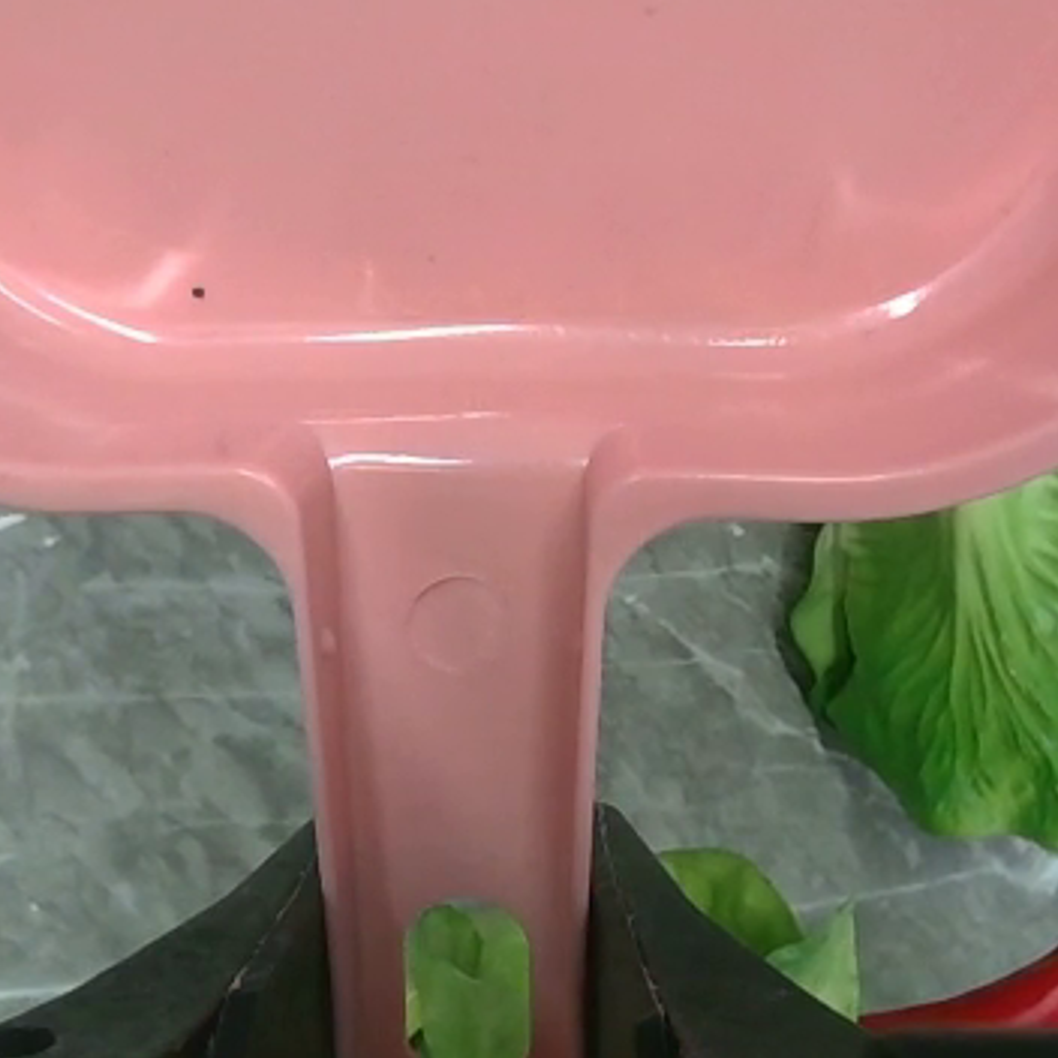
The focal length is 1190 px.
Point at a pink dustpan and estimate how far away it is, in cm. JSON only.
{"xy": [455, 284], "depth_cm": 11.8}
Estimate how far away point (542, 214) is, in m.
0.114
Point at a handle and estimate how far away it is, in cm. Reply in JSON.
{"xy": [449, 602], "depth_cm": 10.6}
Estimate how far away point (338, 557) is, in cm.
10.5
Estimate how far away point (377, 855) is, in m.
0.115
